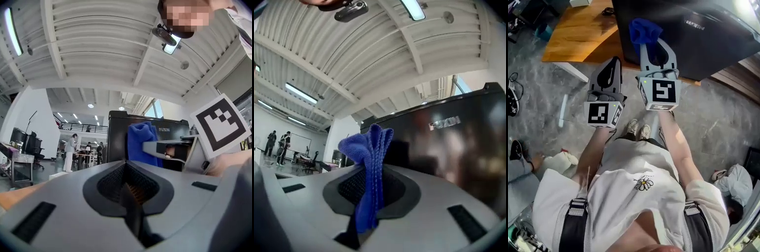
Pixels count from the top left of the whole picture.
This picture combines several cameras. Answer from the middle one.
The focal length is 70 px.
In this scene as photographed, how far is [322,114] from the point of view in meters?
2.799

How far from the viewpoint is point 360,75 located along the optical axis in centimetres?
157.0

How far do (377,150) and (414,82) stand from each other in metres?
1.875

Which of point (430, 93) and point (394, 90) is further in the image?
point (430, 93)

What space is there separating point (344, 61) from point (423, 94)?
5.434 metres

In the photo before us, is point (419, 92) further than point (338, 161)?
Yes

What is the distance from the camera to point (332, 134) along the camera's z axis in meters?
2.853

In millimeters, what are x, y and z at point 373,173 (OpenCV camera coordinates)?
(-7, 57, 81)

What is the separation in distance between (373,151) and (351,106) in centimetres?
267.5

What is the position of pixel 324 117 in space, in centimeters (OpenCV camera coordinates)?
(-256.6, -39.2, 296.7)

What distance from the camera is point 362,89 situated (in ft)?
6.534

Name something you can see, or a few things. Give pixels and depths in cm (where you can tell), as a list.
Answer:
- cloth (367,168): 8.3 cm
- fridge (460,143)

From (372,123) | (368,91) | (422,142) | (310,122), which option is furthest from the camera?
(310,122)

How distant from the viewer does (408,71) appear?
4.904 feet

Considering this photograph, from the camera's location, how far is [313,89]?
5.806 feet

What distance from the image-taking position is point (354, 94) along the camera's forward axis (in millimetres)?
2152

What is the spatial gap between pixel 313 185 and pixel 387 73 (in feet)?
6.642

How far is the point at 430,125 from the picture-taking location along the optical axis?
11.2cm
